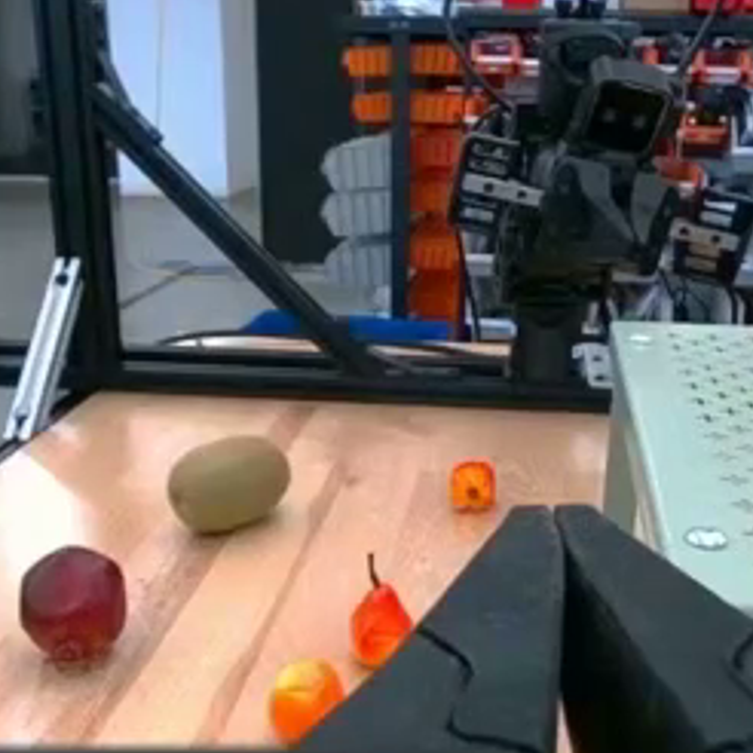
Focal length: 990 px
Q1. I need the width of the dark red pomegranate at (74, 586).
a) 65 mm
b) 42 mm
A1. b

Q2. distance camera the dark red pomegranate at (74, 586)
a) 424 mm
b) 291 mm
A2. a

